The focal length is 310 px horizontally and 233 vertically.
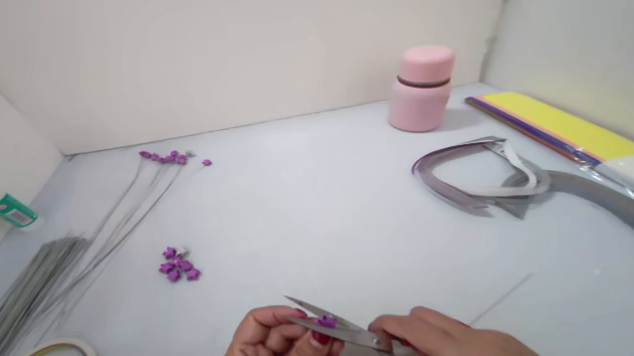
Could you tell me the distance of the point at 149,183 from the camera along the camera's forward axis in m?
0.448

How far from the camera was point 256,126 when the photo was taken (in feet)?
1.842

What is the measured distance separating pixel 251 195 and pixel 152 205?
14.2cm

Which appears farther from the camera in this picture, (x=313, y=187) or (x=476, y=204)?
(x=313, y=187)

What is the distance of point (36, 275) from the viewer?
33.8 cm

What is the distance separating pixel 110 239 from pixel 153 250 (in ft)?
0.224

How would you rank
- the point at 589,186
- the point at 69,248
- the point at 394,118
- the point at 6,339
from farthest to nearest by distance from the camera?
the point at 394,118
the point at 589,186
the point at 69,248
the point at 6,339

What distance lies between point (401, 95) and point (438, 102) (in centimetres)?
5.7

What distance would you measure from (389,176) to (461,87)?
36.0 centimetres

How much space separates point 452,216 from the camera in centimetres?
40.6

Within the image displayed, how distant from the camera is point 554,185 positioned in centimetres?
44.7

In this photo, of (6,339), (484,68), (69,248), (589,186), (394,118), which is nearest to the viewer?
(6,339)

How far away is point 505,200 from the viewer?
1.377 ft

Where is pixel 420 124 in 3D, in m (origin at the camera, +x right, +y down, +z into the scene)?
(0.161, -0.117, 0.521)

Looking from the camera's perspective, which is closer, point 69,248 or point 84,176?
point 69,248

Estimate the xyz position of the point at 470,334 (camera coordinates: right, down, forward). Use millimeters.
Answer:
(95, 131, 260)

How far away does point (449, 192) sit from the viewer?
0.423m

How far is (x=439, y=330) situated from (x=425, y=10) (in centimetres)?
64.8

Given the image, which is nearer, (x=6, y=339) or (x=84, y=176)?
(x=6, y=339)

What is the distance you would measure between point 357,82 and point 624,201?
16.23 inches

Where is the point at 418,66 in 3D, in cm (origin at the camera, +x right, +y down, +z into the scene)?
(14.0, -20.5, 43.3)

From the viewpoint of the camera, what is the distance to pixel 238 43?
1.723 ft

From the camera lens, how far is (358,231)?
0.389 m
